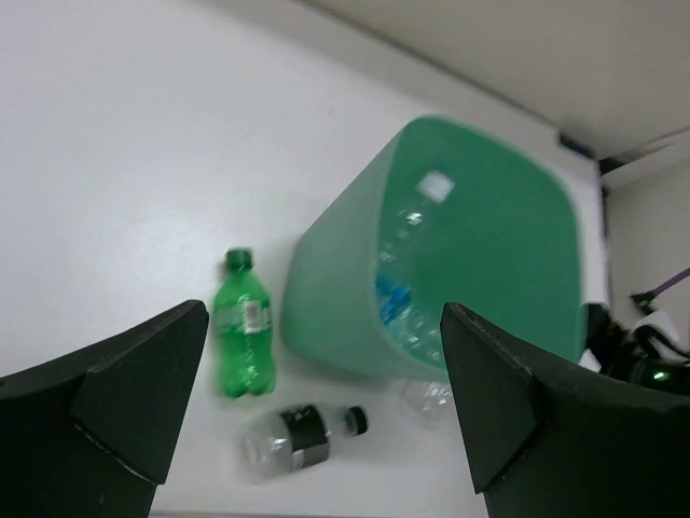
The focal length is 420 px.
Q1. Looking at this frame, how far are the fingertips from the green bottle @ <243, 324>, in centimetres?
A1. ~30.0 cm.

